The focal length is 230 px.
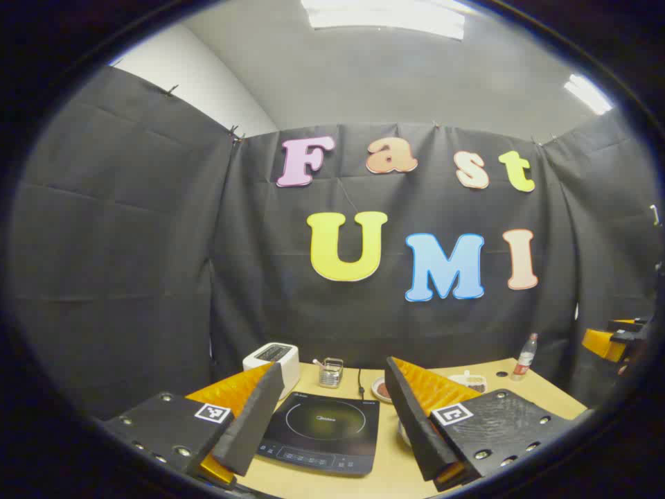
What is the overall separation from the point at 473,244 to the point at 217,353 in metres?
1.381

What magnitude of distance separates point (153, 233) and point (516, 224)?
5.364 ft

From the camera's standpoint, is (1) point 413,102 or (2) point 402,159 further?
(1) point 413,102

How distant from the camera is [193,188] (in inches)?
34.04

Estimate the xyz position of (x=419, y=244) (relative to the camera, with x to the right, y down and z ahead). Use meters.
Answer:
(0.374, -0.026, 0.901)

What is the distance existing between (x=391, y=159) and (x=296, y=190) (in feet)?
1.624

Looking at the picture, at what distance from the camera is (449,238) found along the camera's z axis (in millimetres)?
887

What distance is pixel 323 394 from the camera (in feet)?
2.002

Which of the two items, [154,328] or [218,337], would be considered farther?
[218,337]

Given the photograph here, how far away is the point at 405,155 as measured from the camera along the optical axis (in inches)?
38.12

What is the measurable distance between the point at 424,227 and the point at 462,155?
551 mm

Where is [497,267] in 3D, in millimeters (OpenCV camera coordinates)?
(764, 93, 821)

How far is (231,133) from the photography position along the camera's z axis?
1110 mm

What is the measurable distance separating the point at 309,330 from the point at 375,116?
1.973m

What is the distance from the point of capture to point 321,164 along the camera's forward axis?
1025 mm

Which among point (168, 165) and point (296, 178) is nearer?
point (168, 165)

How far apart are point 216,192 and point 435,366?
56.69 inches

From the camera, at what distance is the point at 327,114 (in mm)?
1683

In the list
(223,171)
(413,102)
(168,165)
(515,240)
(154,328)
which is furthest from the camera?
(413,102)

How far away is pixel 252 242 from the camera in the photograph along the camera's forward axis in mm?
992

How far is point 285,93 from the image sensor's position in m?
1.451

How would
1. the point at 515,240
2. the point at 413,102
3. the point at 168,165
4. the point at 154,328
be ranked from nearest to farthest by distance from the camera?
1. the point at 154,328
2. the point at 168,165
3. the point at 515,240
4. the point at 413,102

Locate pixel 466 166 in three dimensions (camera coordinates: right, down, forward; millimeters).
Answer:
(696, -495, 929)
